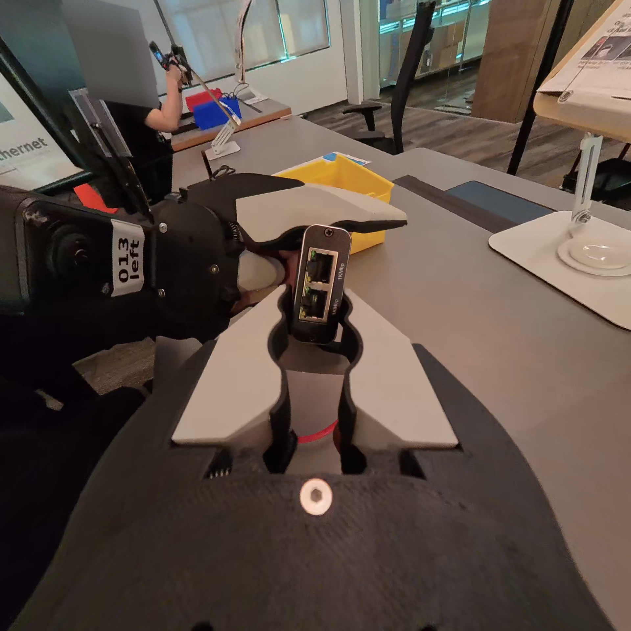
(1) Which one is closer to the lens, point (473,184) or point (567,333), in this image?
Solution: Point (567,333).
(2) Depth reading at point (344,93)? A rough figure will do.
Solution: Approximately 180 in.
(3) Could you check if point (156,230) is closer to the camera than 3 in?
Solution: No.
